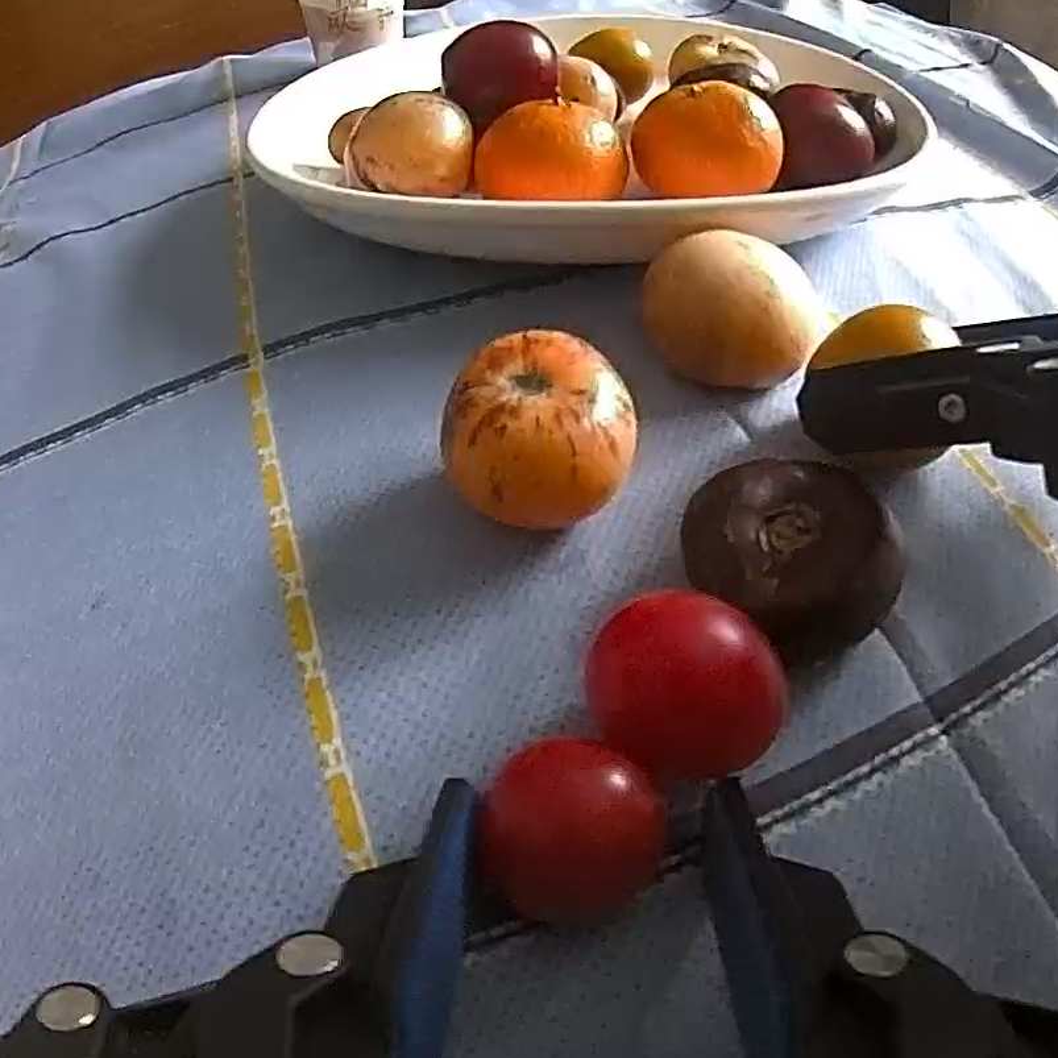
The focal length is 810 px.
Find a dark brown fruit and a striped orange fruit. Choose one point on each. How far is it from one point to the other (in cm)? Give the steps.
Dark brown fruit: pixel (792, 551), depth ~ 14.1 cm
Striped orange fruit: pixel (538, 424), depth ~ 14.7 cm
Gap across the image ~ 5.1 cm
Depth gap = 14.7 - 14.1 = 0.6 cm
Total distance = sqrt(gap across the image**2 + depth gap**2) = sqrt(5.1**2 + 0.6**2) = 5.1 cm
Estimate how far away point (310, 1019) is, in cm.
6.8
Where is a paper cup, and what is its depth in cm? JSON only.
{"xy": [344, 0], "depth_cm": 35.5}
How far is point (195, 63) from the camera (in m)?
0.93
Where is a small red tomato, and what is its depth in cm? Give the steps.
Location: (568, 829)
Edges: (482, 830), (667, 830)
Size in the image = 667 - 482 = 185 px
Real size ~ 2.6 cm
Distance = focal length * real size / size in the image = 810 * 2.6 / 185 = 11.4 cm
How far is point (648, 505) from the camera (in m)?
0.17
